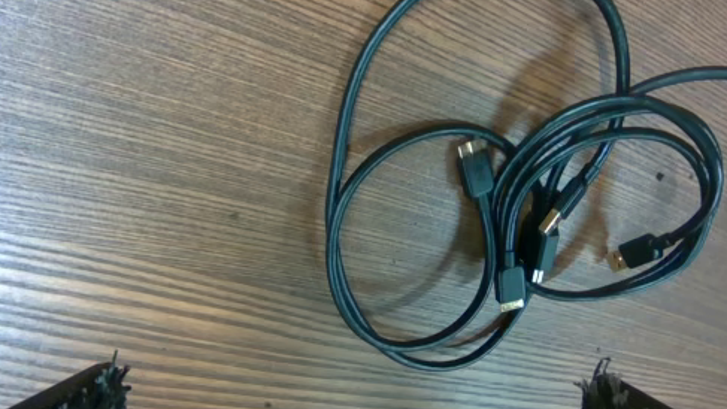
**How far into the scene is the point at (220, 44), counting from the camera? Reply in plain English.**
Estimated at 0.188m.

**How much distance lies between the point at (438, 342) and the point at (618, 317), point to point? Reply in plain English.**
About 0.137m, straight-line.

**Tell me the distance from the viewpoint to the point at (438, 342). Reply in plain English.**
The point at (438, 342) sits about 0.263m away.

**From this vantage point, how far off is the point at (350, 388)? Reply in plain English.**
Roughly 0.266m from the viewpoint.

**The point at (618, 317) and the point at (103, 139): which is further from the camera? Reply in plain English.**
The point at (618, 317) is deeper.

